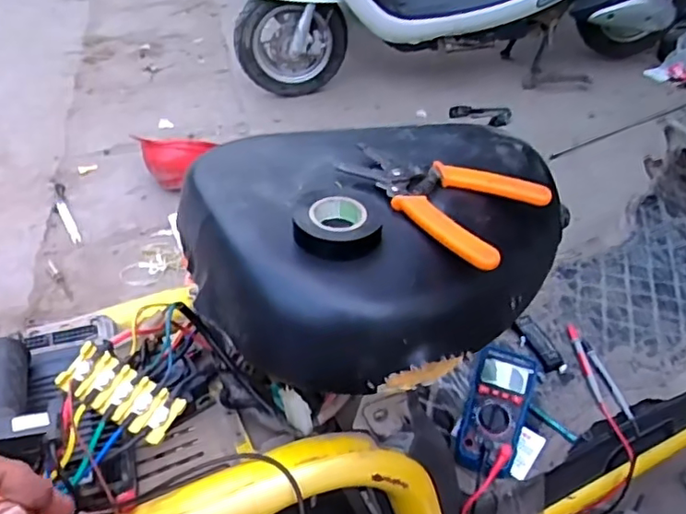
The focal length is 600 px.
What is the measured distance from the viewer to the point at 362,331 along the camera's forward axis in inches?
15.01

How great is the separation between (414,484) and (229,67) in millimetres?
1899

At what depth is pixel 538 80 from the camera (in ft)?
5.962

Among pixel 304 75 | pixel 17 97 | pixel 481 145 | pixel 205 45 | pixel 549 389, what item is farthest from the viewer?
pixel 205 45

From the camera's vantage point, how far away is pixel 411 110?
1.873 m

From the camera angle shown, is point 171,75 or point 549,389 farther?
point 171,75

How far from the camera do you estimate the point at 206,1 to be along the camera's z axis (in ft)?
8.745

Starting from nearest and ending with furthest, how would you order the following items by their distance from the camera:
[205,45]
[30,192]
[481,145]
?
[481,145], [30,192], [205,45]

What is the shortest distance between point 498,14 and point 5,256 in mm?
1469

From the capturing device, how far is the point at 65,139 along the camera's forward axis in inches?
74.63

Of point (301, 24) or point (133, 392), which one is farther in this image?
point (301, 24)

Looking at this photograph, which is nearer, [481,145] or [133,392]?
[133,392]

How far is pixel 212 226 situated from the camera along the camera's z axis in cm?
42.6

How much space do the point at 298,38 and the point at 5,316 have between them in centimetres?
111.3

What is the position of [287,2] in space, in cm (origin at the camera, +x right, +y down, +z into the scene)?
(-16.3, -74.8, 175.7)

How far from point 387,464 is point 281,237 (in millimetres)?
218

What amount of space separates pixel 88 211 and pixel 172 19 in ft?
4.153

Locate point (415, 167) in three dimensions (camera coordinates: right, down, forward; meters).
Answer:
(0.055, -0.068, 0.455)

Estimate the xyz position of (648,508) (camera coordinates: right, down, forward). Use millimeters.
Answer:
(479, 395, 931)

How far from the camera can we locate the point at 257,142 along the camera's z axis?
0.509 metres

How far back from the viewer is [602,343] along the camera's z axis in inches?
29.70

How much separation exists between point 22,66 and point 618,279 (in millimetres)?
2300

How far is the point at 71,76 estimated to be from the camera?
2214 millimetres
